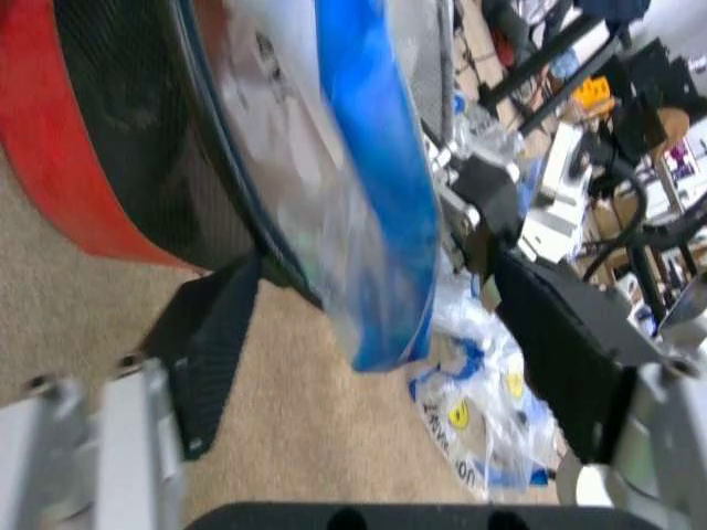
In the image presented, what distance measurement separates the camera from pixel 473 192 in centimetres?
22.5

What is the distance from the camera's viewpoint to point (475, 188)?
227mm

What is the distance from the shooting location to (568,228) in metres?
0.228

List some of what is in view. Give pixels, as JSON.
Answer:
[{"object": "bag", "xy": [382, 210]}]

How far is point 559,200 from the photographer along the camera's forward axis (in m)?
0.234

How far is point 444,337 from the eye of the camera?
855mm

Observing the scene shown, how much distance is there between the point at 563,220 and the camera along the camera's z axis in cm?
22.9
